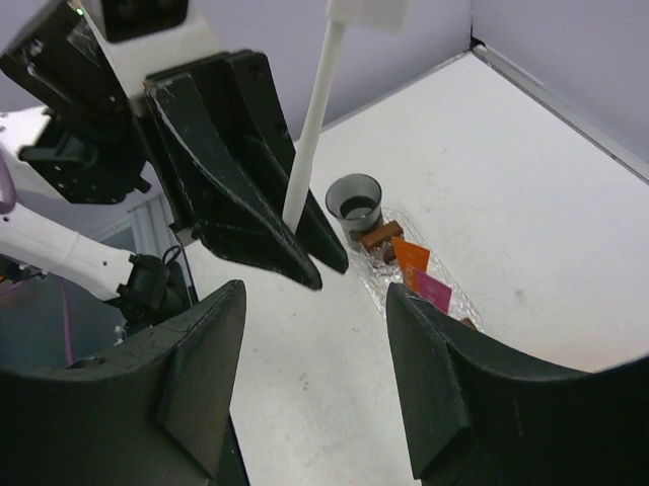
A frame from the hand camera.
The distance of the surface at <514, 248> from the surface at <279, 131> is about 0.487 meters.
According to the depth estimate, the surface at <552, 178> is 0.629 meters from the camera.
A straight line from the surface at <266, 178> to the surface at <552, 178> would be 0.575 meters long.
